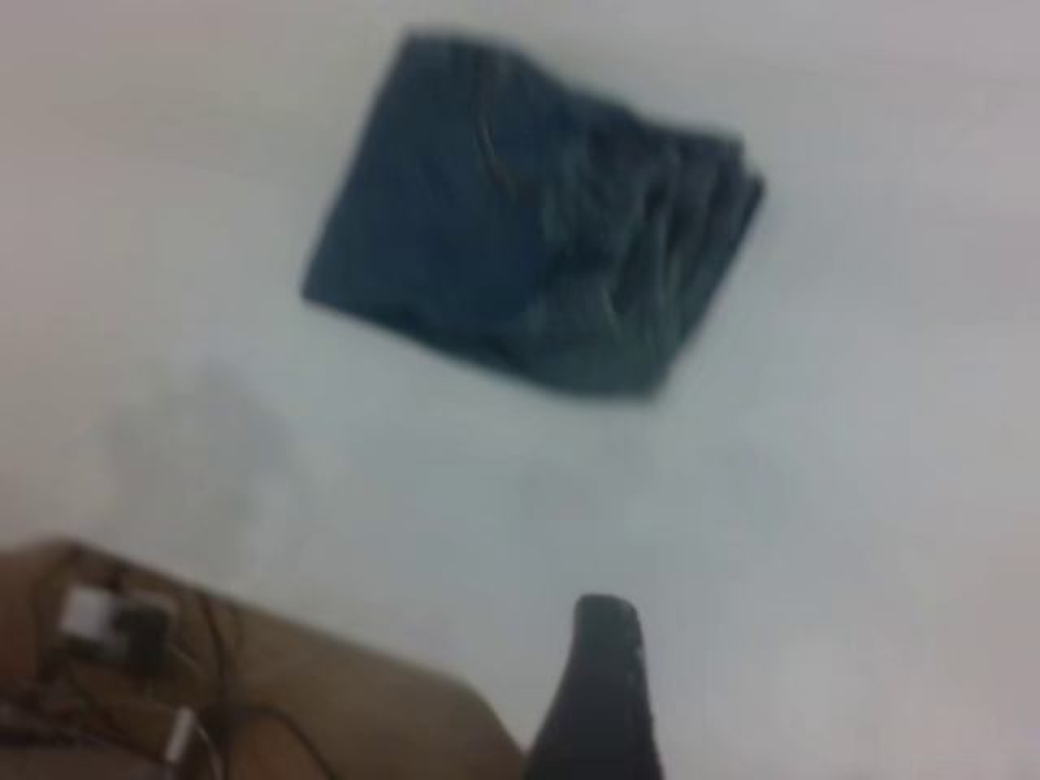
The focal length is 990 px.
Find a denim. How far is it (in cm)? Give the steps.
Pixel: (543, 234)
Edge pixels: (358, 154), (713, 295)
Apparent size = sqrt((713 - 358)^2 + (295 - 154)^2) = 382 px
True size: about 26.2 cm
Depth = focal length * true size / apparent size = 990 * 26.2 / 382 = 67.9 cm
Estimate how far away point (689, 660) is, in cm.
54.3
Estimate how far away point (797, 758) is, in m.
0.513
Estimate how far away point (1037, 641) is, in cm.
50.1
